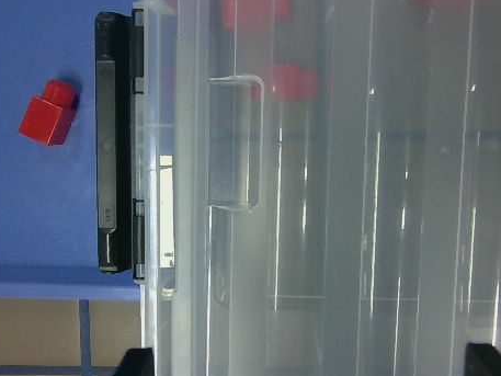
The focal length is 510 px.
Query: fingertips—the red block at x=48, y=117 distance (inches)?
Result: 15 inches
